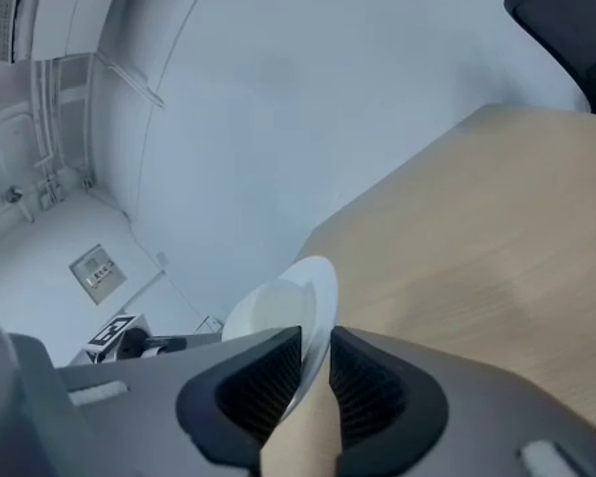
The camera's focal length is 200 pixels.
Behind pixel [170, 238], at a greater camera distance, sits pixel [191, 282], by 0.3 m.
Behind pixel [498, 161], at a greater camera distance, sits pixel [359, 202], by 0.6 m.
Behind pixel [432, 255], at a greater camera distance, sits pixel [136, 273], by 2.0 m.
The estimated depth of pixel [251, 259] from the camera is 1.5 m.
